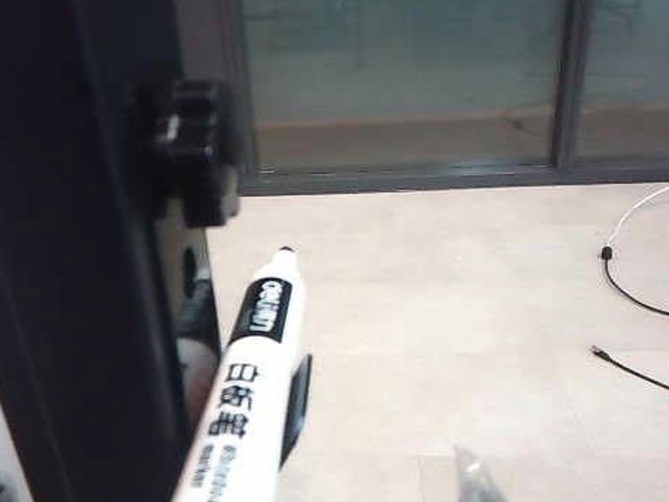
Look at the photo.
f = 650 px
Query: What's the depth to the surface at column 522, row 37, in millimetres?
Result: About 2029 mm
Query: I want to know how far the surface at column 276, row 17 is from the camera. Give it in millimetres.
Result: About 2038 mm
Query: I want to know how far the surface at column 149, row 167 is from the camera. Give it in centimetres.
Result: About 9.0 cm
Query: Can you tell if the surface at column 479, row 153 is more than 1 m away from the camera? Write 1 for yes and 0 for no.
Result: 1
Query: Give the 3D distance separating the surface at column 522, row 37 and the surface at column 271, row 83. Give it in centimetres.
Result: About 80.0 cm
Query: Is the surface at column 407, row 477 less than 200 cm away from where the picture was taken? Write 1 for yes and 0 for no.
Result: 1
